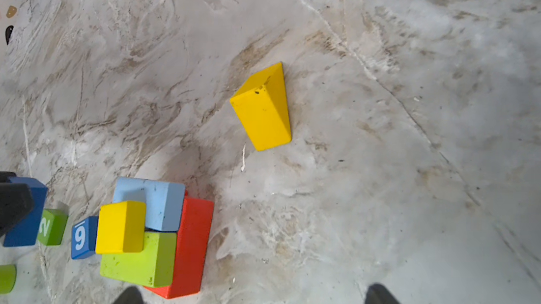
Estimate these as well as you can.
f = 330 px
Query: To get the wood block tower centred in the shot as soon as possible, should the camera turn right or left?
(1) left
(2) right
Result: (1) left
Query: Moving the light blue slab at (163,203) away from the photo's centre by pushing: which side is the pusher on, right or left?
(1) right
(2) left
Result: (1) right
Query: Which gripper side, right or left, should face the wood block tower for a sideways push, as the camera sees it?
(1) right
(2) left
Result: (2) left
